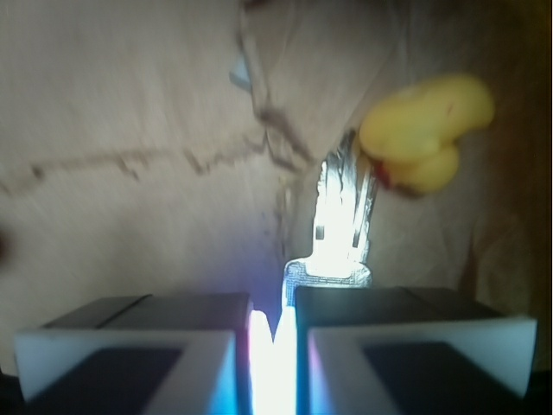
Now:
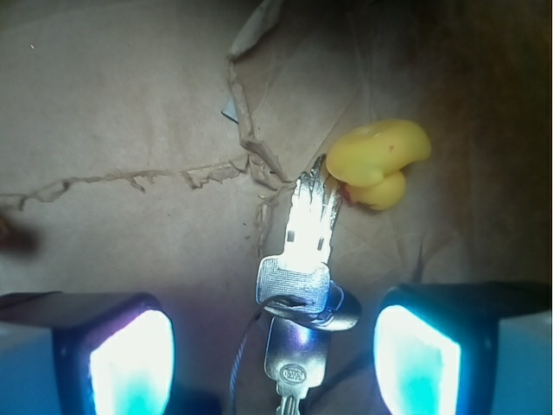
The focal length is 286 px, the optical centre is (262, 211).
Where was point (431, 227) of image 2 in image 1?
[484, 211]
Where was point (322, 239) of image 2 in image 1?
[358, 233]
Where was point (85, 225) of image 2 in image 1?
[63, 221]
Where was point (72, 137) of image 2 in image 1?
[43, 112]
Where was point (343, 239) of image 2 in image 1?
[380, 230]
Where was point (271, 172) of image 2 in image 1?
[294, 148]
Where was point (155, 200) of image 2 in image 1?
[151, 187]
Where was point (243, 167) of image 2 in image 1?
[259, 142]
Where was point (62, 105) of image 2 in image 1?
[31, 73]
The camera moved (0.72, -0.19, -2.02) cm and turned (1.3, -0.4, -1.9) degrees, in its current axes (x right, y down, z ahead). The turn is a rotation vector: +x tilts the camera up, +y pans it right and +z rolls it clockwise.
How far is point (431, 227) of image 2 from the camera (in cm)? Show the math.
Match in image 1: (484, 211)
Lens distortion: too large to triangulate
Estimated depth ≈ 10.8 cm
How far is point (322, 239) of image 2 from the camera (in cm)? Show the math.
Match in image 1: (358, 233)
Lens distortion: small
With the camera's turn undone = (358, 233) rotated by (-1.3, 0.4, 1.9) degrees = (360, 243)
Disparity in x = 360 - 322 = 38 px
Pixels from centre = 360 - 262 = 98 px
Depth = (focal length * move right - pixels from centre * move ahead) / disparity = (286 * 0.72 - 98 * (-2.02)) / 38 = (205.92 - (-197.96)) / 38 = 403.88 / 38 = 10.6 cm
